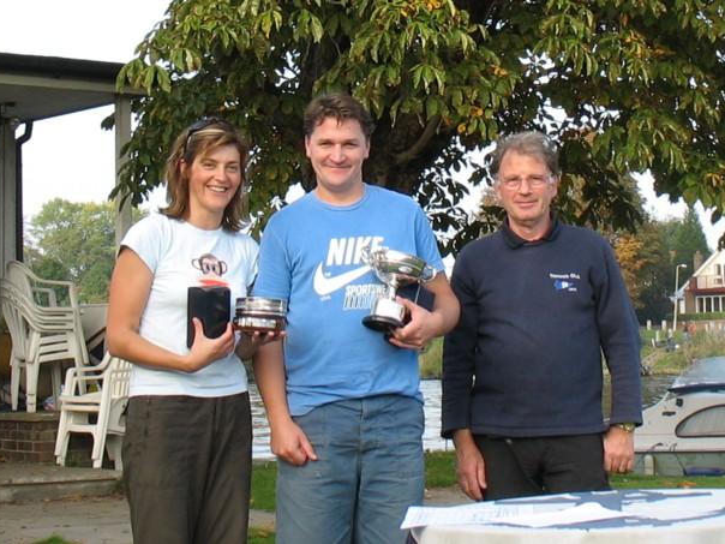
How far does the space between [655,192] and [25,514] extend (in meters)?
5.65

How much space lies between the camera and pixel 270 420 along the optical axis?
3847 mm

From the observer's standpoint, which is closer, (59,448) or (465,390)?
(465,390)

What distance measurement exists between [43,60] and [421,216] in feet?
21.4

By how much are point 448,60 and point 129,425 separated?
5.96 m

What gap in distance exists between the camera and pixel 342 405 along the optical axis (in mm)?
3791

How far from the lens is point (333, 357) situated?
12.4ft

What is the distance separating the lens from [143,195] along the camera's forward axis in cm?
1074

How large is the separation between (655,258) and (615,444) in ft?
171

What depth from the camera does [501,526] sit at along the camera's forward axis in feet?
9.04

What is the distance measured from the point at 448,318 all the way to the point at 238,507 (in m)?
0.87

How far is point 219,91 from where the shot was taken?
10.00 meters

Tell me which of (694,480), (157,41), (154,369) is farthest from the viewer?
(694,480)

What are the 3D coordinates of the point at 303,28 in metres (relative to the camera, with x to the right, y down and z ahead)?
(-0.42, -1.71, 8.85)

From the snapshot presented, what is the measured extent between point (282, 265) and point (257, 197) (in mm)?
6152

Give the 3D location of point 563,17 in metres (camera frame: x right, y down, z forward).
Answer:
(1.48, -1.87, 9.27)

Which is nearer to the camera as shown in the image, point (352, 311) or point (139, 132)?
point (352, 311)

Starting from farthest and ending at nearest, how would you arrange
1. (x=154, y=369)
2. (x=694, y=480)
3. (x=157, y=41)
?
(x=694, y=480) > (x=157, y=41) > (x=154, y=369)

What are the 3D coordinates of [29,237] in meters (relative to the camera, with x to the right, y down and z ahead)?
(-3.19, -0.33, 12.10)

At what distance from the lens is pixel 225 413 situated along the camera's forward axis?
381cm

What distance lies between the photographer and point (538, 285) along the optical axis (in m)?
4.03

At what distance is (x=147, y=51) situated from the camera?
9.46 m
